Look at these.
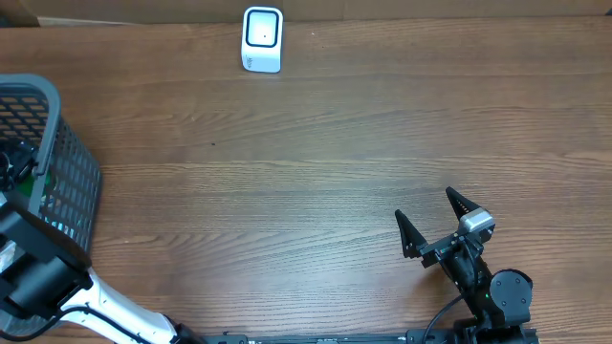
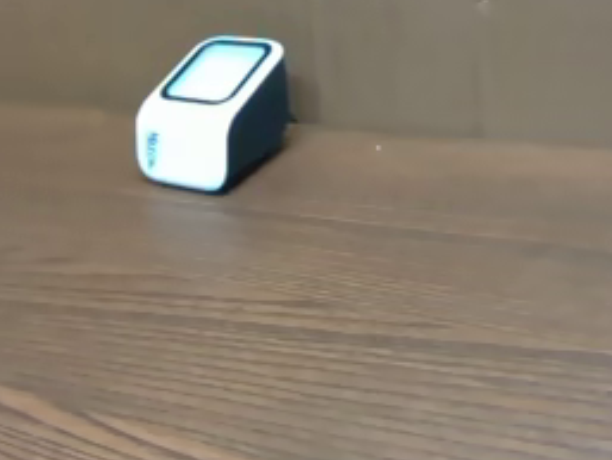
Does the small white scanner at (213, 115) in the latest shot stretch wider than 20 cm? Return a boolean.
false
